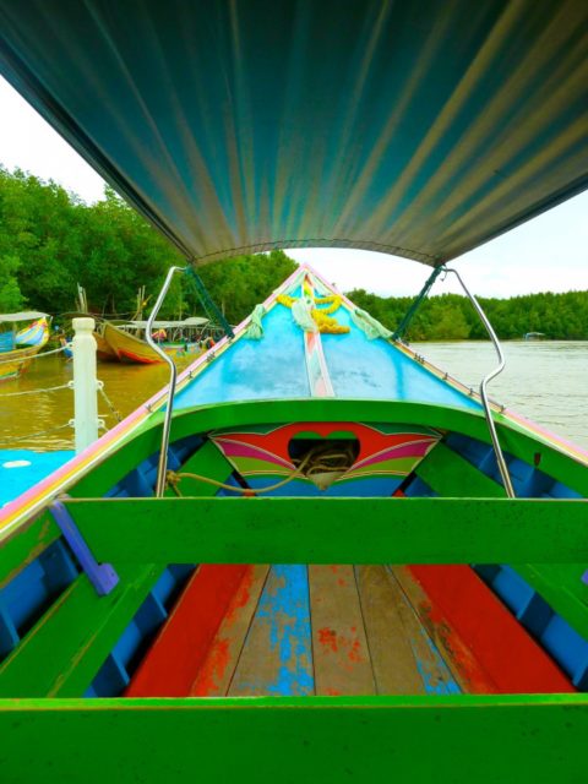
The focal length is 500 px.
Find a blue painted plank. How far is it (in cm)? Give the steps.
Location: (278, 640)
Endpoints: (267, 693), (293, 566)
Size in pixels = sqrt((293 - 267)^2 + (693 - 566)^2) = 130 px
Physical size: about 40.0 cm
Depth = focal length * physical size / size in pixels = 500 * 40.0 / 130 = 153.8 cm
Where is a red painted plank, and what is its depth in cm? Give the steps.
Location: (490, 631)
Endpoints: (426, 566), (550, 692)
Size in pixels = sqrt((550 - 426)^2 + (692 - 566)^2) = 177 px
Physical size: about 50.9 cm
Depth = focal length * physical size / size in pixels = 500 * 50.9 / 177 = 143.8 cm
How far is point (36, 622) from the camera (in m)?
0.99
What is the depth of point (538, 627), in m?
1.29
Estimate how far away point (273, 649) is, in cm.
151.0
